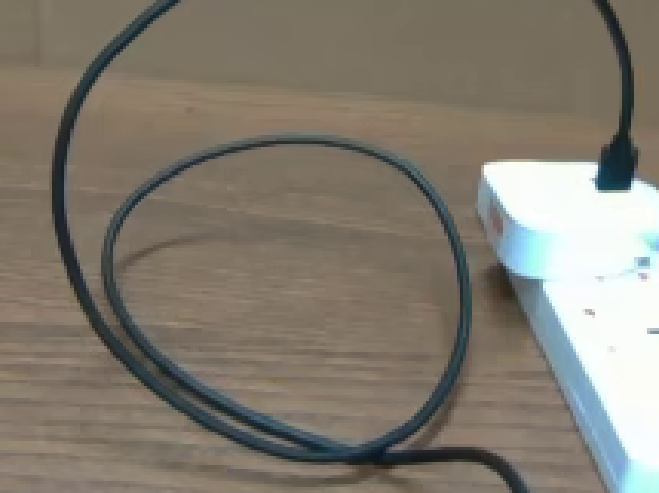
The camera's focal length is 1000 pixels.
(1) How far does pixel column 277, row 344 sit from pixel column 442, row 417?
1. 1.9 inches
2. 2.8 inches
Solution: 2
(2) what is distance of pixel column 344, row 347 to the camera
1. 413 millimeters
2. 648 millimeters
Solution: 1
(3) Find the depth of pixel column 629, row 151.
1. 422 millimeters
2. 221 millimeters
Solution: 1
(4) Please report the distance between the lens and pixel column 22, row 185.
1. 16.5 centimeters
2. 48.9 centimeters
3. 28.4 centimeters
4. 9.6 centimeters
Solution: 2
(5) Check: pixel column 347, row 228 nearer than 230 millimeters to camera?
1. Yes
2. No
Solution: 2
